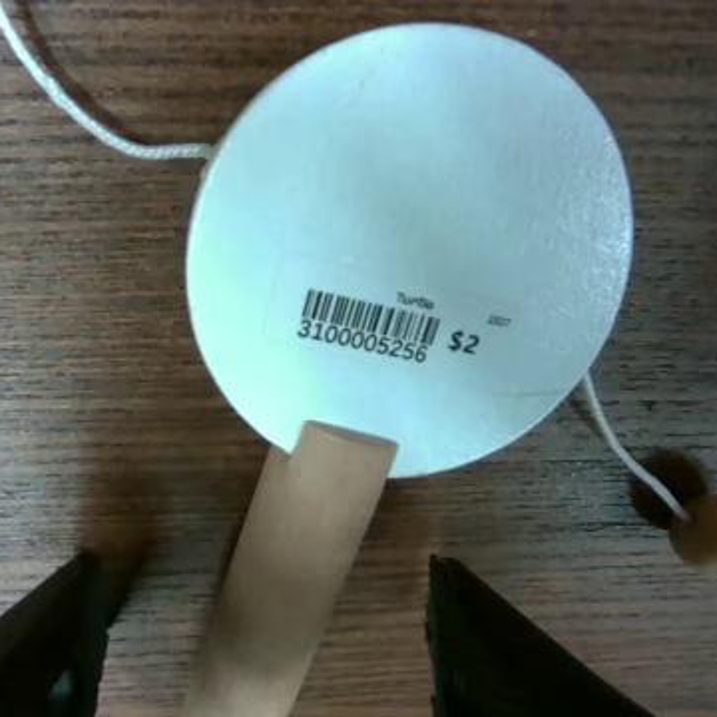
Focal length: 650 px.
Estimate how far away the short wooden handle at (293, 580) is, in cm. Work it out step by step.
Actual size ≈ 1.3 cm
Edges: (234, 559), (335, 596)
Apparent size = sqrt((335 - 234)^2 + (596 - 559)^2) = 108 px
Depth = focal length * actual size / apparent size = 650 * 1.3 / 108 = 7.8 cm
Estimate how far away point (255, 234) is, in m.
0.068
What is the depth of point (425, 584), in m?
0.101
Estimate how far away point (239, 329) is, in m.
0.072
